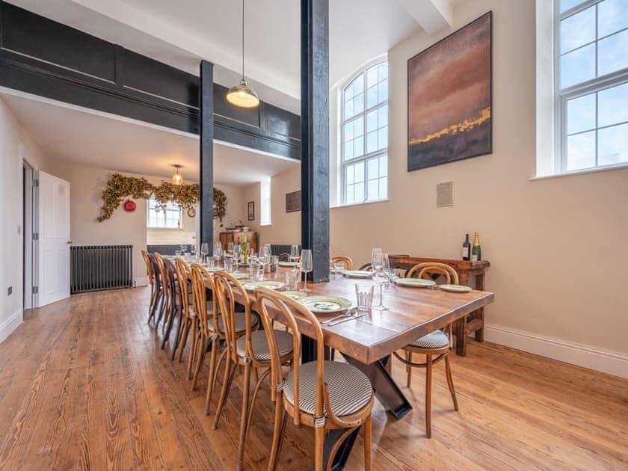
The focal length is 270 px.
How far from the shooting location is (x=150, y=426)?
4.97 feet

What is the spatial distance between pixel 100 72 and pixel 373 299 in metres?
4.15

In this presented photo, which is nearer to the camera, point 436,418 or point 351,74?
point 436,418

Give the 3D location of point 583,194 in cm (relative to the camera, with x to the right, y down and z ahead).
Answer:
(221, -34, 220)

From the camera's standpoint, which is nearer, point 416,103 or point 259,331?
point 259,331

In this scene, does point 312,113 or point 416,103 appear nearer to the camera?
point 312,113

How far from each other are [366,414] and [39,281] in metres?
5.27

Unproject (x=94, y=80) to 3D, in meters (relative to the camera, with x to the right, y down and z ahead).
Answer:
(-2.60, -1.84, 3.18)

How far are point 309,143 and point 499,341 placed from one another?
105 inches

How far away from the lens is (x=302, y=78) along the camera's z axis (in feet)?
6.66

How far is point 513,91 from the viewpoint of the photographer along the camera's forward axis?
2584mm

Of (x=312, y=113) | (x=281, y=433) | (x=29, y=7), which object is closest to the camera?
(x=281, y=433)

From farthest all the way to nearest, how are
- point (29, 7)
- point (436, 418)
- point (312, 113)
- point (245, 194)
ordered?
1. point (245, 194)
2. point (29, 7)
3. point (312, 113)
4. point (436, 418)

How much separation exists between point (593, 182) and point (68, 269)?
7130mm

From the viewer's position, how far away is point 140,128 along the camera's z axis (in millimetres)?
3607

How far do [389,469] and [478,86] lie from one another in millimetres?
3357

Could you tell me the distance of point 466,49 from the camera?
2889mm

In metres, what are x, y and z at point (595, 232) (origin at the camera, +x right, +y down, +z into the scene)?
(2.27, -0.02, 2.16)

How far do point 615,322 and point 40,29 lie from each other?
606 centimetres

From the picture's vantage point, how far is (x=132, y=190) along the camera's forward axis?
5855mm

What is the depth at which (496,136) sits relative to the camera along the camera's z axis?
270 cm

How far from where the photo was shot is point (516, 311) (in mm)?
2580

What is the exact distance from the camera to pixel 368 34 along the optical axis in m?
3.49
